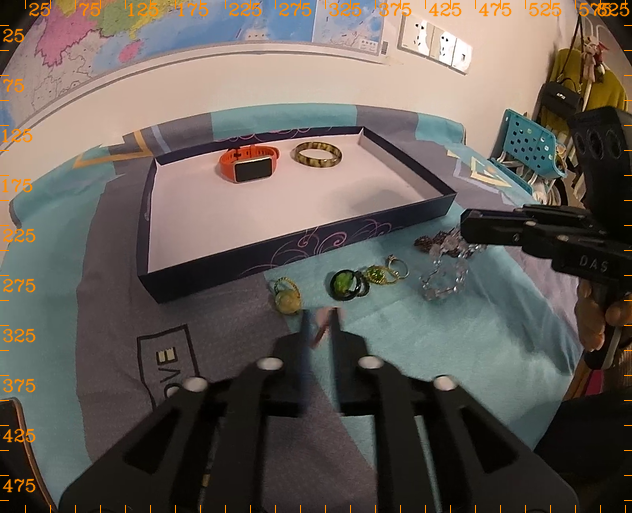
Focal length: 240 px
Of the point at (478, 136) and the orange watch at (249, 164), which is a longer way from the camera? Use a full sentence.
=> Between the point at (478, 136) and the orange watch at (249, 164), the more distant from the lens is the point at (478, 136).
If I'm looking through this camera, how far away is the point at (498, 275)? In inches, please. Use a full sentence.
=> The distance from the camera to the point at (498, 275) is 7.8 inches.
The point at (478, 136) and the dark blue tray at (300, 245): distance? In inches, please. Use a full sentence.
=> From the point at (478, 136) to the dark blue tray at (300, 245) it is 31.3 inches.
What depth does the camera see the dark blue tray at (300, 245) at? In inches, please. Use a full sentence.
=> The dark blue tray at (300, 245) lies at roughly 6.6 inches from the camera.
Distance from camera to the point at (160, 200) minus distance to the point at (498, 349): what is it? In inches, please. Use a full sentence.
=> The offset in depth of the point at (160, 200) relative to the point at (498, 349) is 2.7 inches.
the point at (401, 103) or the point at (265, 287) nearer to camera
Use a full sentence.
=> In the depth comparison of the point at (401, 103) and the point at (265, 287), the closer one is the point at (265, 287).
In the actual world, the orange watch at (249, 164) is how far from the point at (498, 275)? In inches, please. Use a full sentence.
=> Between the orange watch at (249, 164) and the point at (498, 275), the distance is 11.0 inches.
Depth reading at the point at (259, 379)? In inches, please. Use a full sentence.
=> The camera sees the point at (259, 379) at a depth of 2.8 inches.
